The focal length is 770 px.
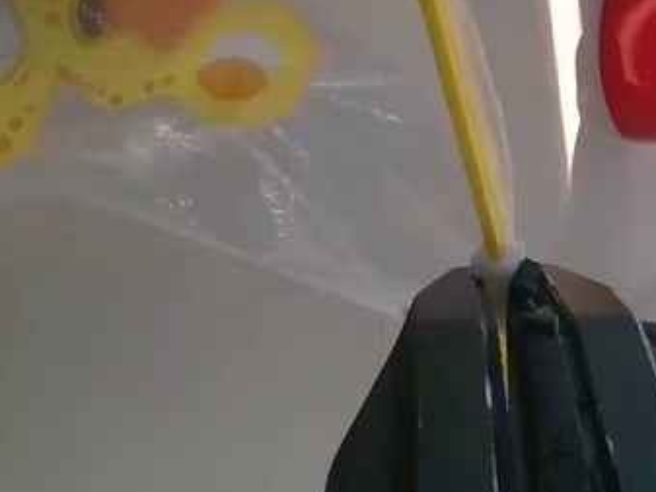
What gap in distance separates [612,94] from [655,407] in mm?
352

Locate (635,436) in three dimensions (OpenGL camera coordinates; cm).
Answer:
(2.5, -1.6, -6.1)

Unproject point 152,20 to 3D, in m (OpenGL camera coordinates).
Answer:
(-0.044, 0.057, -0.197)

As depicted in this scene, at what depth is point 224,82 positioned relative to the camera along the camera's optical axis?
0.21 m

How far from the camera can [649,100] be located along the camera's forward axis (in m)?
0.37

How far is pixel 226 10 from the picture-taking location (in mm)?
212

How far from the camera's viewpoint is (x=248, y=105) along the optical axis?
0.22 metres

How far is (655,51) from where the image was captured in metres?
0.36

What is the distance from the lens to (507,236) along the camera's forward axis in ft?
0.32

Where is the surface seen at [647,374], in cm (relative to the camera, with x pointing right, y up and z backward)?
(2.8, -1.1, -6.6)

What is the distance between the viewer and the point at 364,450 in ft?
0.22

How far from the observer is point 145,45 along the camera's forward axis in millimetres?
197

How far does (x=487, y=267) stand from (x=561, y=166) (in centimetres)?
28.6

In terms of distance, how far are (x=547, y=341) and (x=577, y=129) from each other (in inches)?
12.59

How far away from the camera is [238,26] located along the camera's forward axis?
215mm
